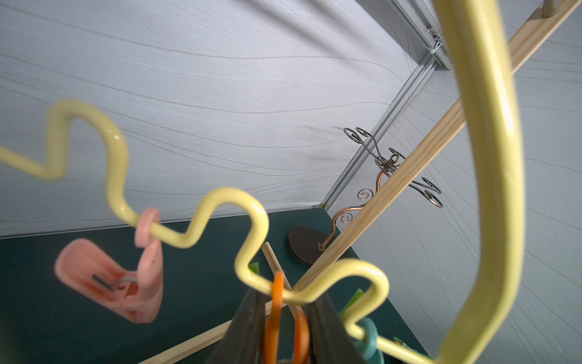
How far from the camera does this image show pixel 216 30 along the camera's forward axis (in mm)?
301

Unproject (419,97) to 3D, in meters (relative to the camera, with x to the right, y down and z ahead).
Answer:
(0.386, -0.216, 0.600)

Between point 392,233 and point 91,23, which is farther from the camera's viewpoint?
point 392,233

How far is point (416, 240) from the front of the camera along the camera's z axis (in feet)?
1.96

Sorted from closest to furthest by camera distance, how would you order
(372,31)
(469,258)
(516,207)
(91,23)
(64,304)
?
(516,207) < (91,23) < (64,304) < (372,31) < (469,258)

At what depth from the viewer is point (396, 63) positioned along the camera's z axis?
52.4 cm

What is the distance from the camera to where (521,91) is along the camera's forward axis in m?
0.44

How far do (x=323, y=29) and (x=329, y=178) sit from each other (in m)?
0.46

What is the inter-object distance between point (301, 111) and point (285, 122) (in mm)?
43

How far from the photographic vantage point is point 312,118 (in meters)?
0.51

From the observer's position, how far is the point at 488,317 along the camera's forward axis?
7.8cm

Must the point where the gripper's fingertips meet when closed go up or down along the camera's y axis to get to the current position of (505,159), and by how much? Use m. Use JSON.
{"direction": "up", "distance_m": 0.055}

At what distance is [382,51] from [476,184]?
51.9 centimetres

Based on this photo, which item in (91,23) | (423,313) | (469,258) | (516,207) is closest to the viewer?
(516,207)

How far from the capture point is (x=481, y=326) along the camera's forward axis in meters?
0.08

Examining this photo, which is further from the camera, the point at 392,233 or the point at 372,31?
the point at 392,233

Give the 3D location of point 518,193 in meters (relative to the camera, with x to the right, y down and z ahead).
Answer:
(0.067, 0.005, 0.059)

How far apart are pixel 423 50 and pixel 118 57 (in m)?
0.67

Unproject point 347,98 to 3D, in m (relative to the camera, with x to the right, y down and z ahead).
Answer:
(0.153, -0.186, 0.521)

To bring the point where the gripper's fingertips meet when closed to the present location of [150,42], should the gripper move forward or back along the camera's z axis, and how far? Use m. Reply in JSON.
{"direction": "forward", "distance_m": 0.181}

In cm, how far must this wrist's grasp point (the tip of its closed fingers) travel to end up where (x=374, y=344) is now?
5.2

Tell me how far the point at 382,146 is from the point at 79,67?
71.4 centimetres

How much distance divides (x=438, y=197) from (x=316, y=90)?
431mm

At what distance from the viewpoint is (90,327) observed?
29.7 cm

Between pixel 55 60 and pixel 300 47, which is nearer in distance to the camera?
pixel 55 60

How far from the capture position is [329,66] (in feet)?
1.42

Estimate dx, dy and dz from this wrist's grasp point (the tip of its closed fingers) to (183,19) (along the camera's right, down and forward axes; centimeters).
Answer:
(-14.2, -24.9, 18.0)
